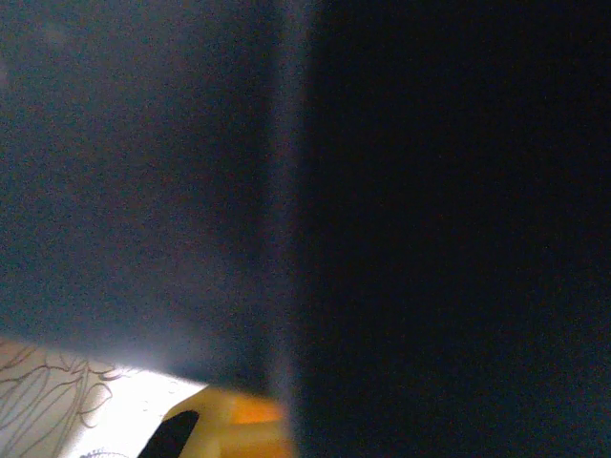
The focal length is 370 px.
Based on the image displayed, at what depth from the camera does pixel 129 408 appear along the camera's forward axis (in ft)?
0.307

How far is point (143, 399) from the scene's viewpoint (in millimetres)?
99

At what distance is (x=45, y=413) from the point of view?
7.0cm

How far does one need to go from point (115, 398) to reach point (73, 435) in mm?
12

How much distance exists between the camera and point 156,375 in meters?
0.103

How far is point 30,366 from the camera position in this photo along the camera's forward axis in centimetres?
6.6

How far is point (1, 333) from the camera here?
0.203 feet

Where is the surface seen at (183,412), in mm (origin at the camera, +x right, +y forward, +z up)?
(-21, 63, -31)

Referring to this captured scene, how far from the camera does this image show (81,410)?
0.258ft

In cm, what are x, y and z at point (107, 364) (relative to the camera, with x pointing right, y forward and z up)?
(-4.6, 8.5, -3.1)

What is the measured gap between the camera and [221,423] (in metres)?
0.060

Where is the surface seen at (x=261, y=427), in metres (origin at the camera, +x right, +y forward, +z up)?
(-0.008, 0.061, -0.033)

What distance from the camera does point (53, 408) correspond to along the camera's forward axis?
72mm
